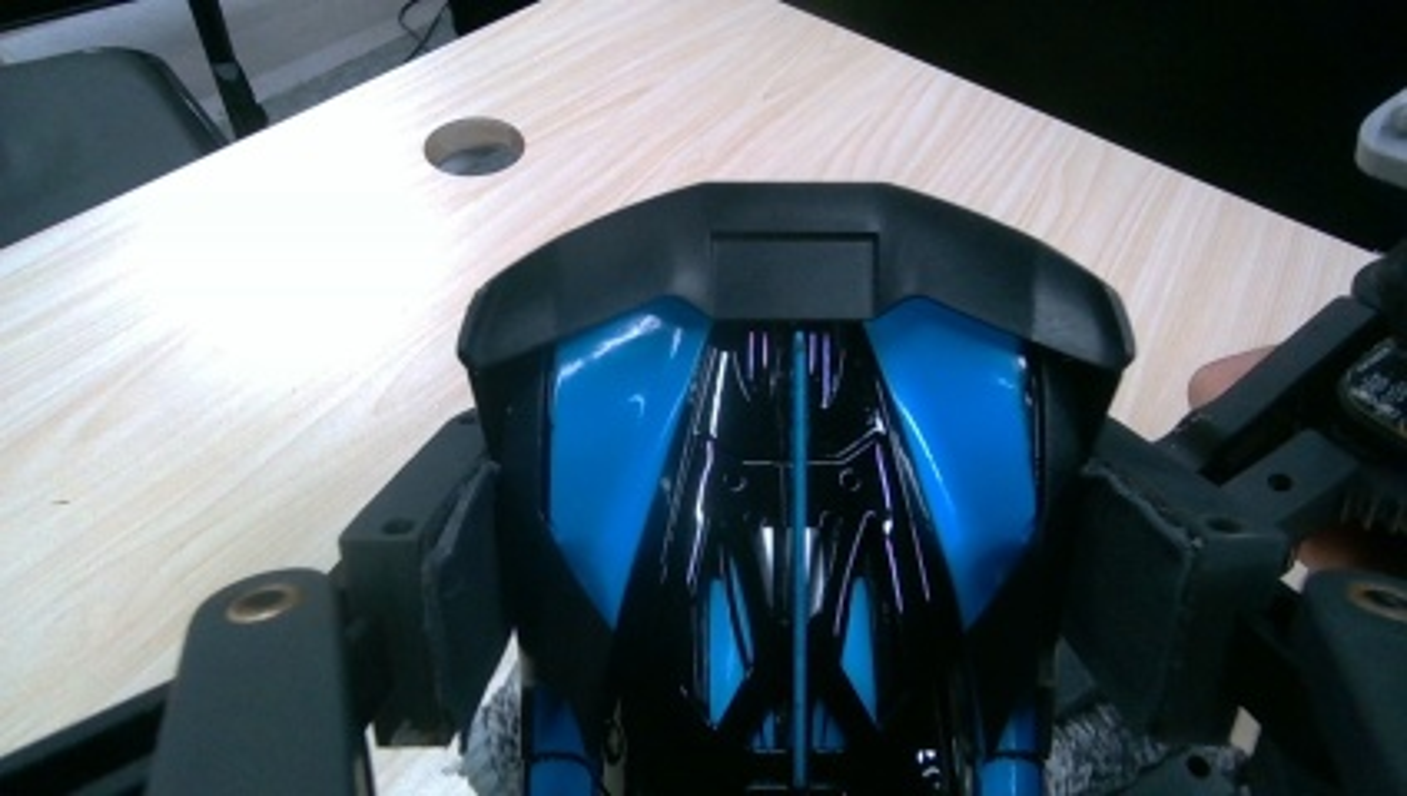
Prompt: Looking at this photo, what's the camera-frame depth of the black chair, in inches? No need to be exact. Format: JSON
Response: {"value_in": 27}

